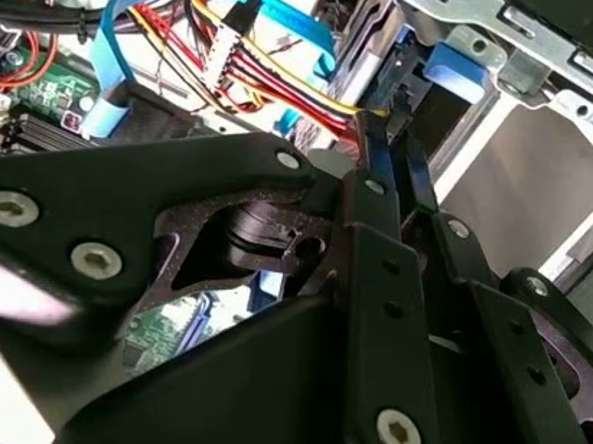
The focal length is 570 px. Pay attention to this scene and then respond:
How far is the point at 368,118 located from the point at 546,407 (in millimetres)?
90

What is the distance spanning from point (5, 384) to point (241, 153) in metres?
0.05

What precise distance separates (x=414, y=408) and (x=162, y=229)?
4.5 cm

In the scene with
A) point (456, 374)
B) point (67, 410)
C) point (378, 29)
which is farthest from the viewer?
point (378, 29)

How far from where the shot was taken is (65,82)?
1.029 feet

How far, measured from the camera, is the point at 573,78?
5.46 inches

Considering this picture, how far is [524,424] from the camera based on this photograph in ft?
0.24

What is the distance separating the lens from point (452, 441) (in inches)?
3.05

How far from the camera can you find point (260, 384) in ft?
0.24

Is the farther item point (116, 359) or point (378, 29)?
point (378, 29)

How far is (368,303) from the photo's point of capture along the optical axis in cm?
8.3

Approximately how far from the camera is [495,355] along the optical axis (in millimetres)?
86

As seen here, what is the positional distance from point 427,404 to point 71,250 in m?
0.05

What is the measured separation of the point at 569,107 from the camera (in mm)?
153

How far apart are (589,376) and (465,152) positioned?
0.269ft

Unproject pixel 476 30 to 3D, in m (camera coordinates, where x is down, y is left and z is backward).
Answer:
(-0.050, -0.047, -0.143)

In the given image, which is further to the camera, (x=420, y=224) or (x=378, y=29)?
(x=378, y=29)

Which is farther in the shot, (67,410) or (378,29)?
(378,29)

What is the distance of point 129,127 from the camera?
115 millimetres

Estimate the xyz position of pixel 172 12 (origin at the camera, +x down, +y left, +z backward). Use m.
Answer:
(-0.088, 0.052, -0.239)

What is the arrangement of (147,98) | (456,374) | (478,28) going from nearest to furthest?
(456,374) < (147,98) < (478,28)

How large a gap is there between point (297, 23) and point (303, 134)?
50mm

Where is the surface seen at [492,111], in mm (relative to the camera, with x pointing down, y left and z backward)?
(-32, -57, -160)
